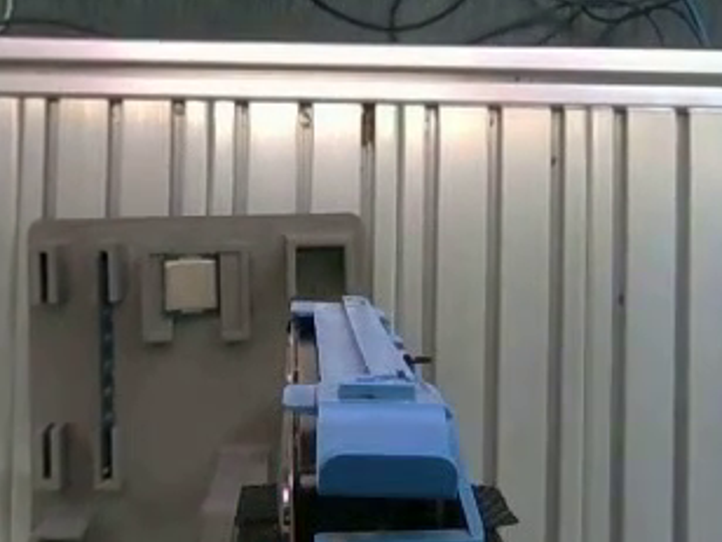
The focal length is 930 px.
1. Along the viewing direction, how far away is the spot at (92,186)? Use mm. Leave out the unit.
574
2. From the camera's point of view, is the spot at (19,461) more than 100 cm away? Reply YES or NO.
NO
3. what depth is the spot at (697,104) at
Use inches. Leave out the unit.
23.4
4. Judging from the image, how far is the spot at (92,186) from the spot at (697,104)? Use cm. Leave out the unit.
38.6
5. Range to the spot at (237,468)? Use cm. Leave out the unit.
54.4
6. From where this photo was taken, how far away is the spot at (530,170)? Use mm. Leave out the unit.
593
